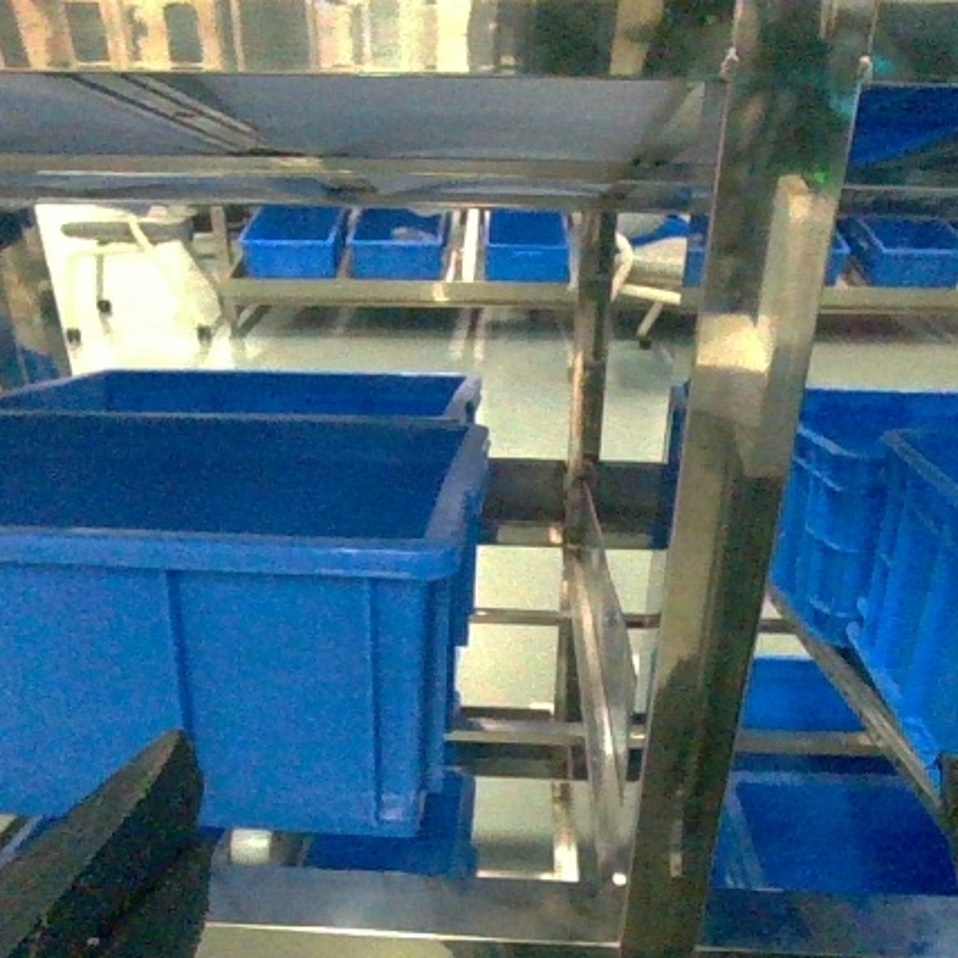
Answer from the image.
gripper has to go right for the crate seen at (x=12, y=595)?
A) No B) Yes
A
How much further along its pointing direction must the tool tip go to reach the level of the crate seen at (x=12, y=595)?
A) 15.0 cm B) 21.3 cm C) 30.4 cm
C
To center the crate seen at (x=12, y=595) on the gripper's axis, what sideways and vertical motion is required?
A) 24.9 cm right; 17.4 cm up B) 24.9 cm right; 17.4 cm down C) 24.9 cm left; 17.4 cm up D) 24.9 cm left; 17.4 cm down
D
